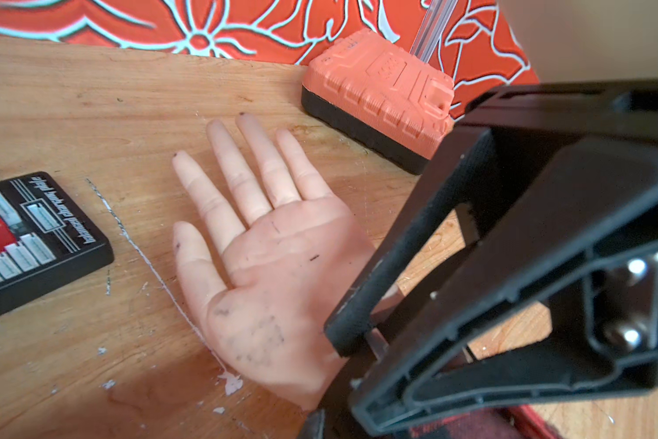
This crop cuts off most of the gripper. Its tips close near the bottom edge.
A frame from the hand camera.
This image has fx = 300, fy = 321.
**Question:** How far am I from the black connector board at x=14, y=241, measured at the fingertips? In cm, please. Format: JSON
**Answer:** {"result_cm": 20}

